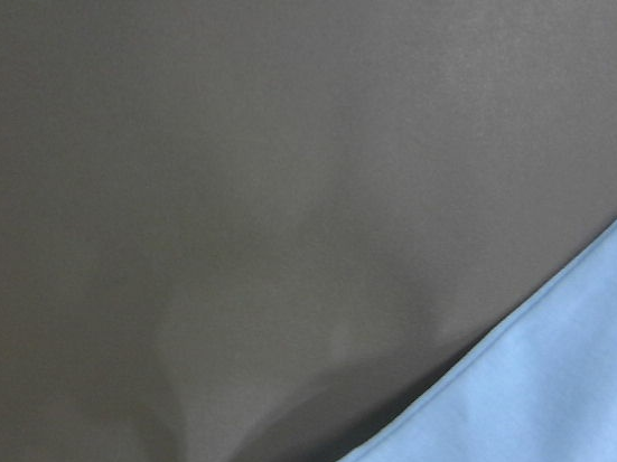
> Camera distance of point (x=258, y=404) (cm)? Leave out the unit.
16.1
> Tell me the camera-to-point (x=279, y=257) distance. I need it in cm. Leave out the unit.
16.1
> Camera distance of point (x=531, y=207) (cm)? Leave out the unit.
18.0
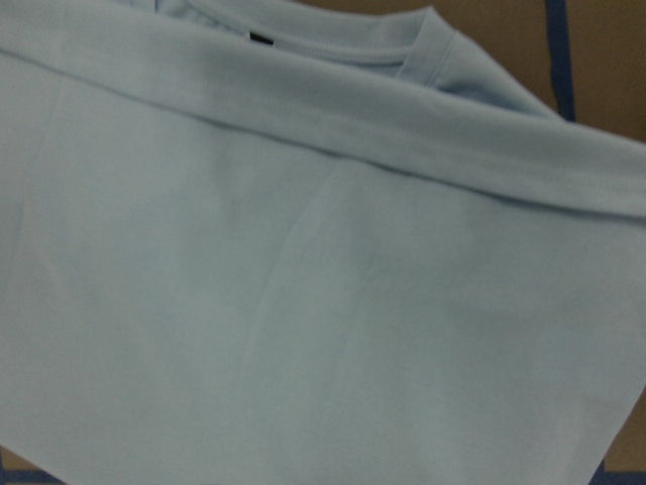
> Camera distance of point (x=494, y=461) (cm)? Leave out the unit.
25.3
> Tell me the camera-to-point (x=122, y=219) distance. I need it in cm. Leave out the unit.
29.1
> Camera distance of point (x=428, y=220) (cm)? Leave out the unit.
25.4
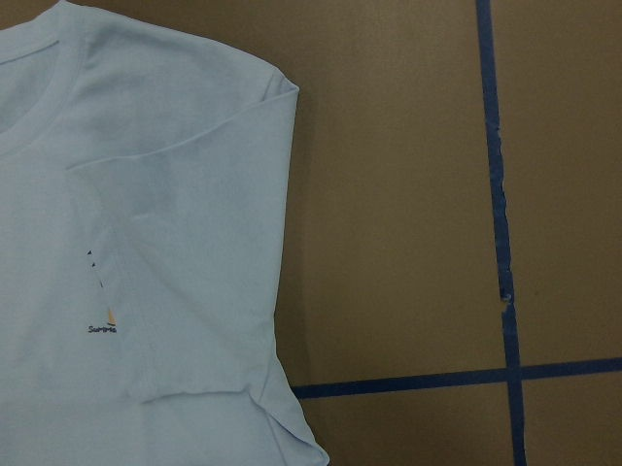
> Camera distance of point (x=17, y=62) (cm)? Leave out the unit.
33.2
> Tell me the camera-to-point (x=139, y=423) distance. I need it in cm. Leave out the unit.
33.1
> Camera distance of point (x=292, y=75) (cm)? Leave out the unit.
32.7
